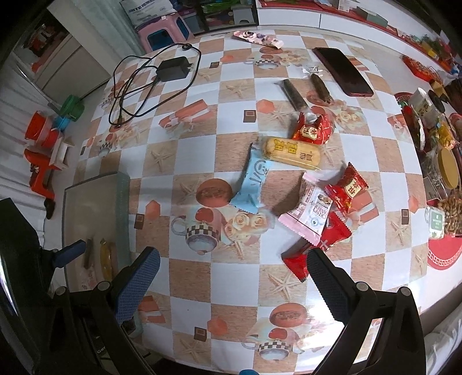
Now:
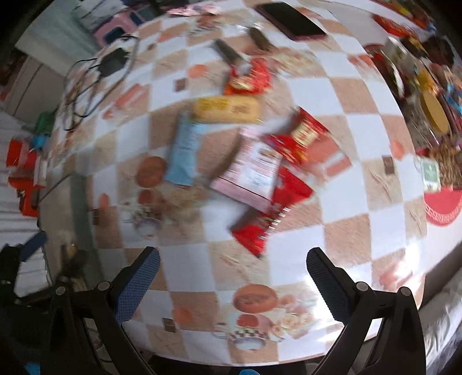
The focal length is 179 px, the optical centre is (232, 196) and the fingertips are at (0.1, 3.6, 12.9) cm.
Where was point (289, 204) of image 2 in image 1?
[333, 241]
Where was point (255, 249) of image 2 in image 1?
[302, 274]
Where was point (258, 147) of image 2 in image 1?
[316, 192]
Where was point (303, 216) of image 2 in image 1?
[338, 251]
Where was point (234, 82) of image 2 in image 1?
[304, 130]
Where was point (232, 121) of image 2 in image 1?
[297, 164]
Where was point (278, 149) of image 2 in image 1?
[331, 196]
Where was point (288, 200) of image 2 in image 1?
[333, 238]
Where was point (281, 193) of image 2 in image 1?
[328, 232]
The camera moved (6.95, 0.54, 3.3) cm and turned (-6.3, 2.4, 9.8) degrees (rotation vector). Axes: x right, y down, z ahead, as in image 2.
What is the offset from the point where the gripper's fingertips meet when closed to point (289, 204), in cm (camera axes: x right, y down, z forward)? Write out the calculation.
In image 1: (333, 241)
Lens distortion: too large to triangulate
Depth: about 16.8 cm
Right of the camera: about 5.6 cm
Down from the camera: about 0.7 cm
From the fingertips = (right, down, depth) - fingertips = (5.6, 0.7, 16.8) - (0.1, 3.6, 12.9) = (5.5, -2.9, 3.9) cm
If I closed now, would that point be between the fingertips? no
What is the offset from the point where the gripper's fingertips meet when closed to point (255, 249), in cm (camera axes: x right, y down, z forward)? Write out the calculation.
In image 1: (302, 274)
Lens distortion: too large to triangulate
Depth: about 18.0 cm
Right of the camera: about 2.5 cm
Down from the camera: about 5.5 cm
From the fingertips = (right, down, depth) - fingertips = (2.5, 5.5, 18.0) - (0.1, 3.6, 12.9) = (2.4, 1.9, 5.1) cm
If I closed now, would that point be between the fingertips? no
